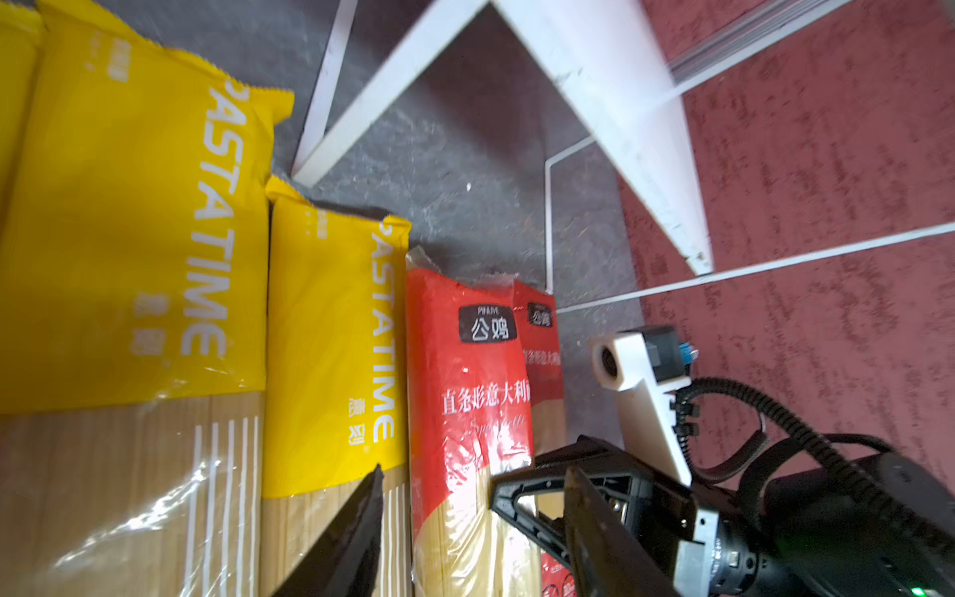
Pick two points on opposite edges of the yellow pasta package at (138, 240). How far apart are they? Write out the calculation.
True size ≈ 14.2 cm
Edge pixels: (123, 403), (158, 46)
Size in the image = √((158 - 123)² + (403 - 46)²) = 359 px
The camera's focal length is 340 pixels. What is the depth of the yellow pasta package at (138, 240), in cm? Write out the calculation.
Distance from the camera = focal length · true size / size in the image = 340 · 14.2 / 359 = 13.4 cm
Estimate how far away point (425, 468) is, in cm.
18.1
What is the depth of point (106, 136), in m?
0.129
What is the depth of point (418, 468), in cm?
18.5
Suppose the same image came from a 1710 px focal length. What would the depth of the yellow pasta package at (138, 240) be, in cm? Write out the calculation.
Distance from the camera = focal length · true size / size in the image = 1710 · 14.2 / 359 = 67.6 cm
